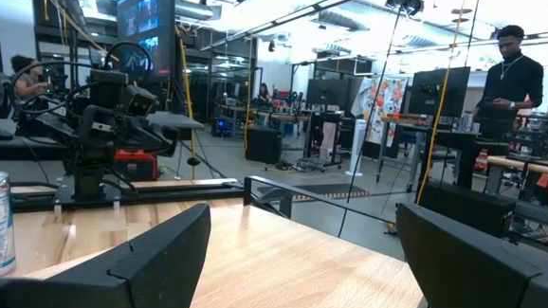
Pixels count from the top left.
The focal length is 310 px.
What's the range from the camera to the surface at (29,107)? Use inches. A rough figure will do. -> 29
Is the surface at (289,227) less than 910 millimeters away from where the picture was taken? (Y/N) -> Y.
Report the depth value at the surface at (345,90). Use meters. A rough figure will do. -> 4.72
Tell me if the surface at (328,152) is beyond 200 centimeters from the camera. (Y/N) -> Y.
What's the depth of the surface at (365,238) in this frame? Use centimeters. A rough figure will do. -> 272
